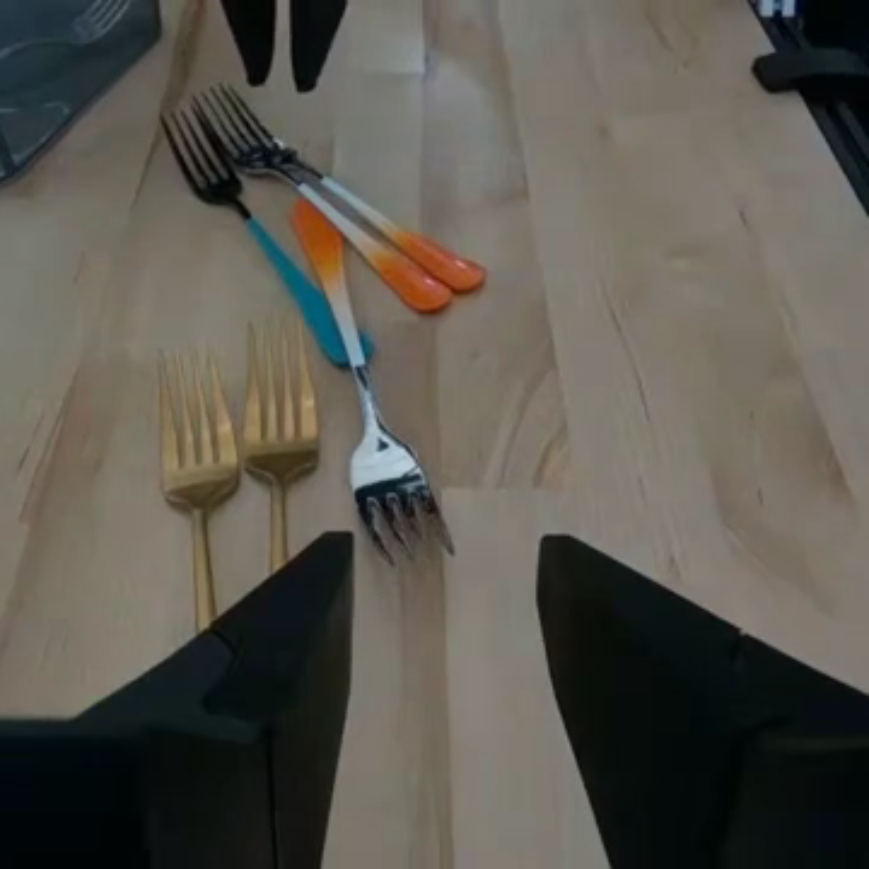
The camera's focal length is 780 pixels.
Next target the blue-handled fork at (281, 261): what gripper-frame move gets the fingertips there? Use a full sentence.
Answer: Reaching the blue-handled fork at (281, 261) means the fingers travel 6 cm left, 1 cm up and 24 cm forward.
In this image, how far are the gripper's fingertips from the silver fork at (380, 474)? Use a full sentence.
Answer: Measured from the fingertips, the silver fork at (380, 474) is 16 cm away.
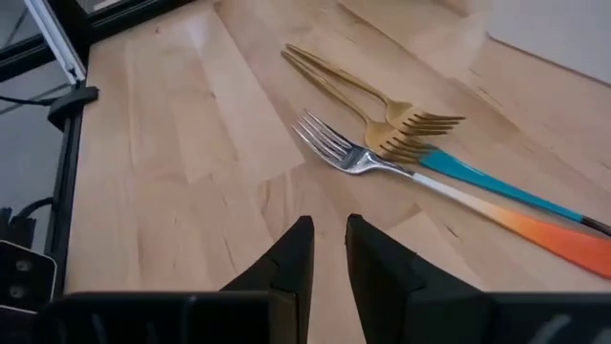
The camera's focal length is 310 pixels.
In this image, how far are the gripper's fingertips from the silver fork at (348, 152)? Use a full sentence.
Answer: Measured from the fingertips, the silver fork at (348, 152) is 13 cm away.
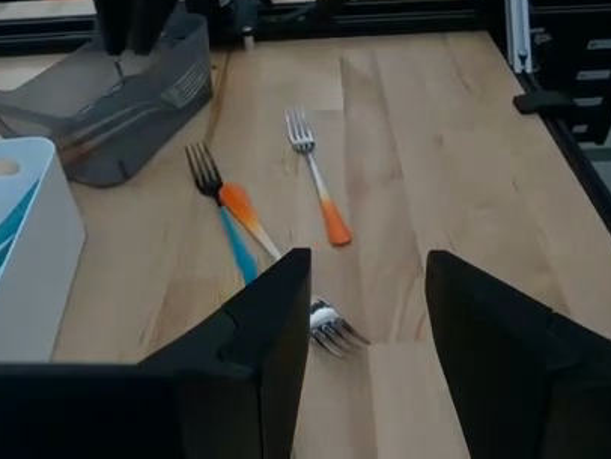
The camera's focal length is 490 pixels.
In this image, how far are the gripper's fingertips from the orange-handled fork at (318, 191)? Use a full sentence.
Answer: Measured from the fingertips, the orange-handled fork at (318, 191) is 31 cm away.
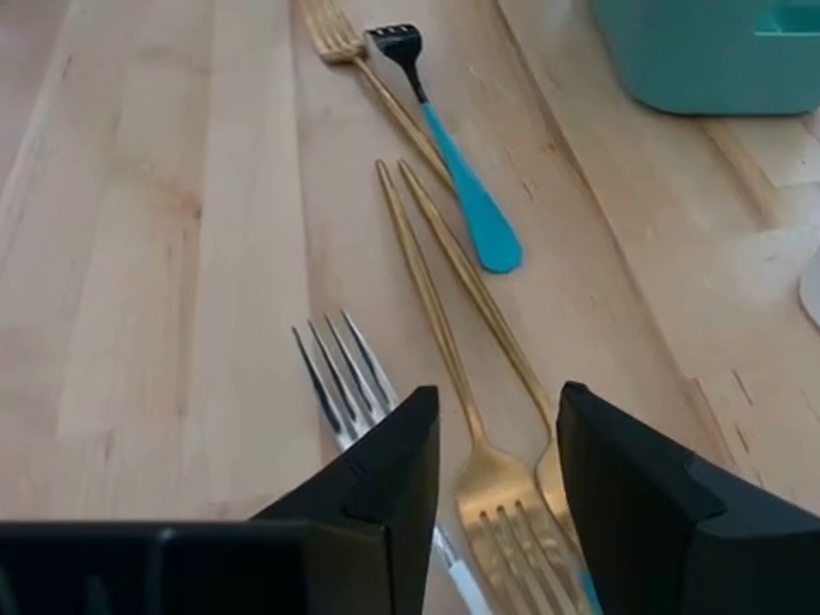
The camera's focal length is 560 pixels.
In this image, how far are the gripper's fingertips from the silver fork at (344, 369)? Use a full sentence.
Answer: Measured from the fingertips, the silver fork at (344, 369) is 11 cm away.
